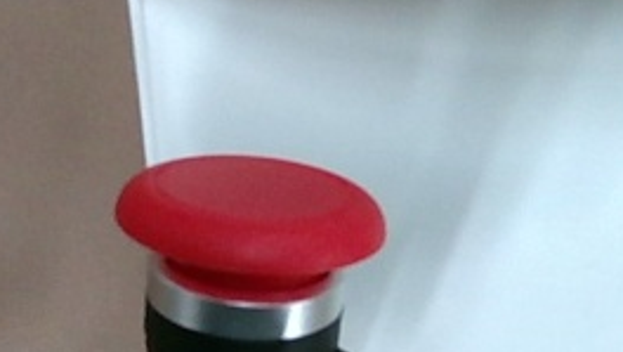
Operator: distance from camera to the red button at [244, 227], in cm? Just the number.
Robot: 12.3
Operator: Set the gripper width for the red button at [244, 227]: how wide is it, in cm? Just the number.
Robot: 3.7
